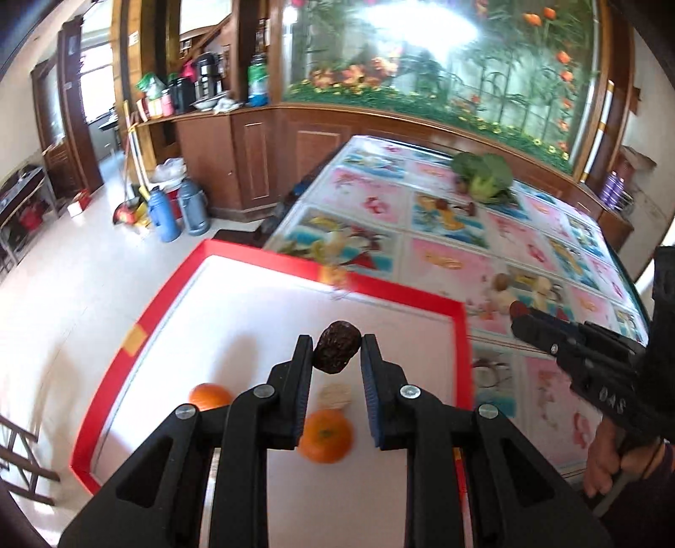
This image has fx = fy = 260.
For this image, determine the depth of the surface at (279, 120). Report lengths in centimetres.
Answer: Approximately 118.9 cm
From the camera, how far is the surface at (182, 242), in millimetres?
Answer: Approximately 1403 mm
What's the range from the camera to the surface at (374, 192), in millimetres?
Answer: Approximately 405 mm
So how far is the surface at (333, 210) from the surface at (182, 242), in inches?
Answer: Approximately 56.0 in
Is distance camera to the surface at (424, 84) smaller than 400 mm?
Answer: No
